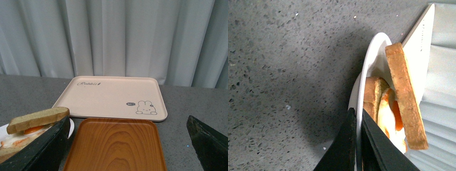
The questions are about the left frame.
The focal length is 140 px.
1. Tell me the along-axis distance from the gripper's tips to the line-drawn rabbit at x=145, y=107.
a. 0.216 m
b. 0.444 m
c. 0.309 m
c
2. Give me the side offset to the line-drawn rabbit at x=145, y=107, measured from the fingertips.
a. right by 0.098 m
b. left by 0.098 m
a
